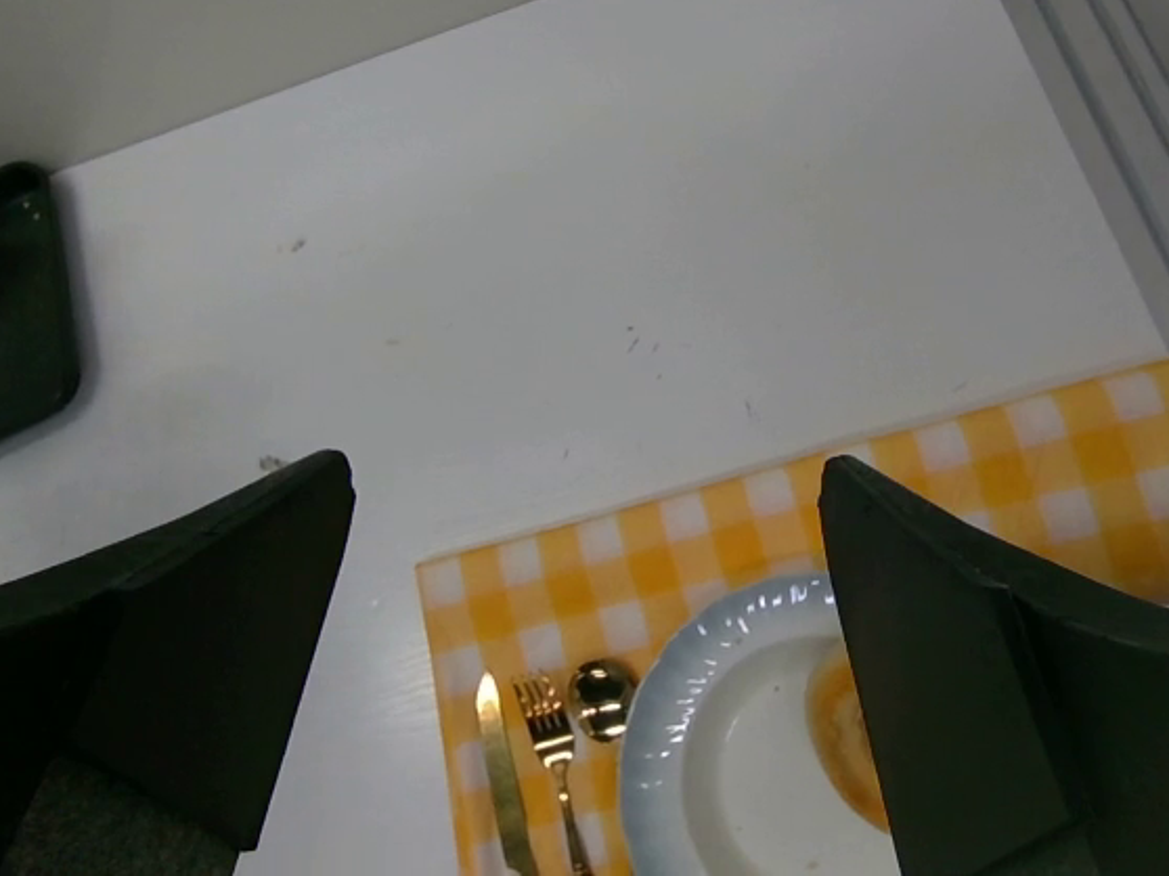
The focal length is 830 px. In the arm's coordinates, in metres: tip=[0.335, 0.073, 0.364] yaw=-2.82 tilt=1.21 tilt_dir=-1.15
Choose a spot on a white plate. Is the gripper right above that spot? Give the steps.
White plate: at (728, 793)
Going straight down, the gripper lands at: (755, 588)
Gap right in the picture ≈ -0.021 m
Gap up in the picture ≈ -0.102 m
Picture right, in the arm's axes = (cos(yaw), sin(yaw)) = (cos(-2.82), sin(-2.82)) = (-0.949, -0.316)
Picture up, in the arm's axes = (-sin(yaw), cos(yaw)) = (0.316, -0.949)
Move = gap right · picture right + gap up · picture up = -0.021 · (-0.949, -0.316) + (-0.102) · (0.316, -0.949) = (-0.012, 0.103) m
New position = tip + move = (0.335, 0.073) + (-0.012, 0.103) = (0.323, 0.176) m
Distance to move = √((-0.012)² + 0.103²) = 0.104 m
Lined up (within 0.02 m)? 0.104 ≥ 0.02, so no
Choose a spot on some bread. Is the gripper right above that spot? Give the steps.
Bread: at (839, 734)
Going straight down, the gripper lands at: (755, 588)
Gap right in the picture ≈ 0.038 m
Gap up in the picture ≈ -0.069 m
Picture right, in the arm's axes = (cos(yaw), sin(yaw)) = (cos(-2.82), sin(-2.82)) = (-0.949, -0.316)
Picture up, in the arm's axes = (-sin(yaw), cos(yaw)) = (0.316, -0.949)
Move = gap right · picture right + gap up · picture up = 0.038 · (-0.949, -0.316) + (-0.069) · (0.316, -0.949) = (-0.058, 0.053) m
New position = tip + move = (0.335, 0.073) + (-0.058, 0.053) = (0.277, 0.126) m
Distance to move = √((-0.058)² + 0.053²) = 0.079 m
Lined up (within 0.02 m)? 0.079 ≥ 0.02, so no
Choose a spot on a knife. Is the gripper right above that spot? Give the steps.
Knife: at (508, 807)
Going straight down, the gripper lands at: (755, 588)
Gap right in the picture ≈ -0.145 m
Gap up in the picture ≈ -0.116 m
Picture right, in the arm's axes = (cos(yaw), sin(yaw)) = (cos(-2.82), sin(-2.82)) = (-0.949, -0.316)
Picture up, in the arm's axes = (-sin(yaw), cos(yaw)) = (0.316, -0.949)
Move = gap right · picture right + gap up · picture up = -0.145 · (-0.949, -0.316) + (-0.116) · (0.316, -0.949) = (0.101, 0.156) m
New position = tip + move = (0.335, 0.073) + (0.101, 0.156) = (0.436, 0.229) m
Distance to move = √(0.101² + 0.156²) = 0.186 m
Lined up (within 0.02 m)? 0.186 ≥ 0.02, so no
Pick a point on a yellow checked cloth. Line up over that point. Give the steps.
Yellow checked cloth: at (1123, 476)
Going straight down, the gripper lands at: (755, 588)
Gap right in the picture ≈ 0.192 m
Gap up in the picture ≈ 0.056 m
Picture right, in the arm's axes = (cos(yaw), sin(yaw)) = (cos(-2.82), sin(-2.82)) = (-0.949, -0.316)
Picture up, in the arm's axes = (-sin(yaw), cos(yaw)) = (0.316, -0.949)
Move = gap right · picture right + gap up · picture up = 0.192 · (-0.949, -0.316) + 0.056 · (0.316, -0.949) = (-0.165, -0.114) m
New position = tip + move = (0.335, 0.073) + (-0.165, -0.114) = (0.170, -0.041) m
Distance to move = √((-0.165)² + (-0.114)²) = 0.201 m
Lined up before moving (within 0.02 m)? 0.201 ≥ 0.02, so no
